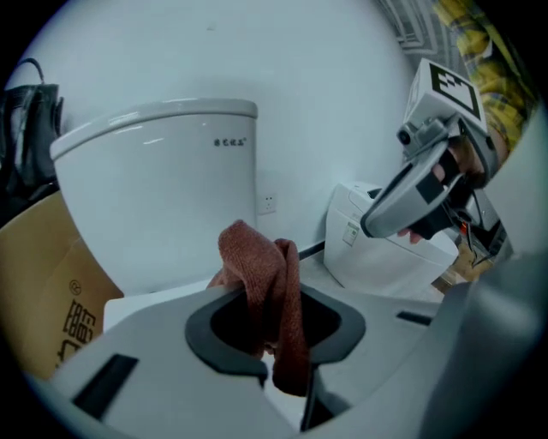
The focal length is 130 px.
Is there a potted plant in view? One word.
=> No
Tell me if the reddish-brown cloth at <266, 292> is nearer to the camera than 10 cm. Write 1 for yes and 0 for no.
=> 1
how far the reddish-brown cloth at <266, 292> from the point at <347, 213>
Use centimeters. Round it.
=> About 59 cm
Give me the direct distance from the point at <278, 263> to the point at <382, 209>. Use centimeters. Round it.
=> About 10 cm
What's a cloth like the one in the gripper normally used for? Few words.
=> Wiping and cleaning surfaces
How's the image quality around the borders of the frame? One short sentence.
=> The corners are black and the view is curved by fisheye distortion.
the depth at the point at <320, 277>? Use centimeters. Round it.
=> About 72 cm
